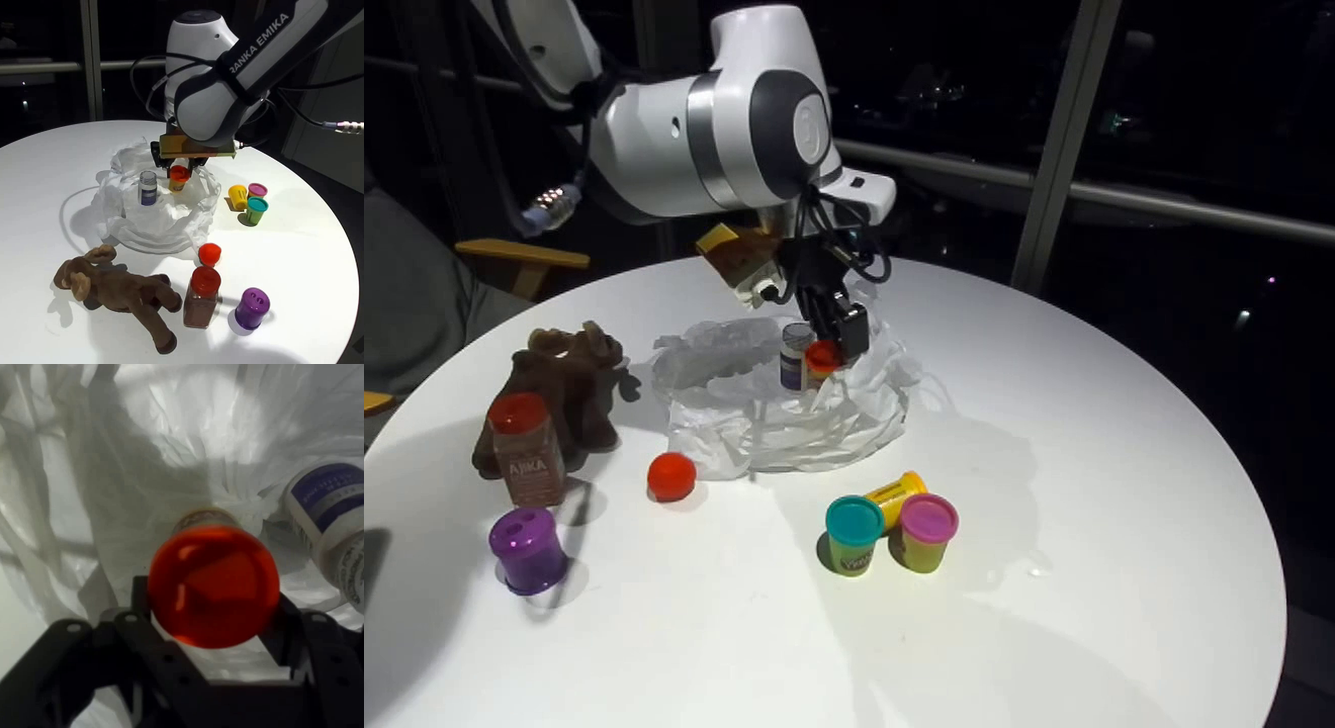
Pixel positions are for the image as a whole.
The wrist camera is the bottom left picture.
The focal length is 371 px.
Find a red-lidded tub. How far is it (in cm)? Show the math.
Pixel: (213, 586)
Opposite edges: (147, 586), (279, 586)
Span in pixels = 279 - 147 = 132 px
Real span ~ 5.1 cm
Depth = focal length * real span / span in pixels = 371 * 5.1 / 132 = 14.3 cm
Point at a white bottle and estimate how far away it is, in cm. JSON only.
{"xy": [360, 528], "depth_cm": 15.2}
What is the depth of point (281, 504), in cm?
21.5
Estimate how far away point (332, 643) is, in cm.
10.4
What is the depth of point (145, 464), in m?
0.21
